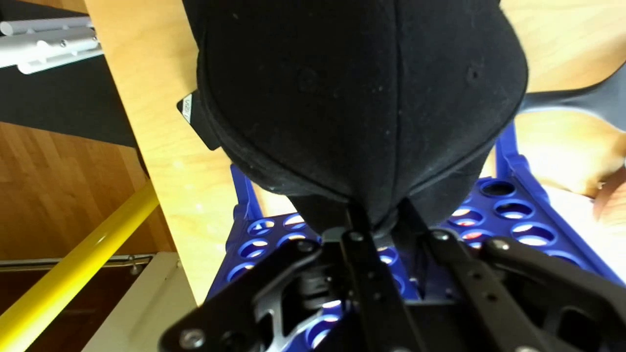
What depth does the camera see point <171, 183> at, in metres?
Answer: Looks like 0.403 metres.
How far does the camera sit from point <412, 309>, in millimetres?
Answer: That's 93 millimetres.
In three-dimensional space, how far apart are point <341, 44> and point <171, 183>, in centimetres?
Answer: Somewhere around 31.6 centimetres.
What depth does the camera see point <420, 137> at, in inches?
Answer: 5.7 inches or so.
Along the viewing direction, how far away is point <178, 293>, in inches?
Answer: Roughly 52.0 inches from the viewpoint.
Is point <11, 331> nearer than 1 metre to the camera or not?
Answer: Yes
